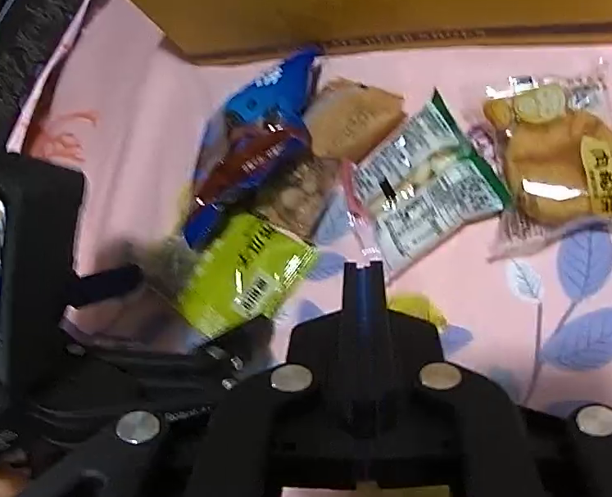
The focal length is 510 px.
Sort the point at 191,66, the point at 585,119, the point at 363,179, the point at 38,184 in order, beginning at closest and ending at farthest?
the point at 38,184, the point at 585,119, the point at 363,179, the point at 191,66

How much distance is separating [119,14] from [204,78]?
23.2 centimetres

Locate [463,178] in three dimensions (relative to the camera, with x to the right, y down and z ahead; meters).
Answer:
(0.074, -0.032, 0.227)

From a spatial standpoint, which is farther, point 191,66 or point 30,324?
point 191,66

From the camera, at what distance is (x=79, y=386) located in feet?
0.566

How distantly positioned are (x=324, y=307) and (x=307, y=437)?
7.11 inches

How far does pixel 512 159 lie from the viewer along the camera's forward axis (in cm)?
21.2

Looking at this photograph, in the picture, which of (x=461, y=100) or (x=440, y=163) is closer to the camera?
(x=440, y=163)

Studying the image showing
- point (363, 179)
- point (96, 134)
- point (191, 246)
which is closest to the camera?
point (363, 179)

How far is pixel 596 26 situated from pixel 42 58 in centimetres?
49.7

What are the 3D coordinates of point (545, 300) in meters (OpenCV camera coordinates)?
(0.105, 0.027, 0.206)

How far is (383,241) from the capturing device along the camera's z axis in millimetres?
243

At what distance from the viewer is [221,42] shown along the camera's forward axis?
0.339 meters

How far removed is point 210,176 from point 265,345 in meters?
0.097

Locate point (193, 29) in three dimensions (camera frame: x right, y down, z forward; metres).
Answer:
(-0.085, -0.154, 0.333)

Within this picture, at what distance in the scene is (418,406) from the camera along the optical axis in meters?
0.084

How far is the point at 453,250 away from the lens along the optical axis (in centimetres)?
23.6

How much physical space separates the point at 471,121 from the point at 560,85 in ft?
0.185

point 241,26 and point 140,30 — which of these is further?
point 140,30

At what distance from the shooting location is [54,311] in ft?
0.549

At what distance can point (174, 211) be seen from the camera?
34.5 cm

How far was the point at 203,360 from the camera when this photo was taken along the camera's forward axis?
0.690 ft

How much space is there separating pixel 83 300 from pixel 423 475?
243 millimetres
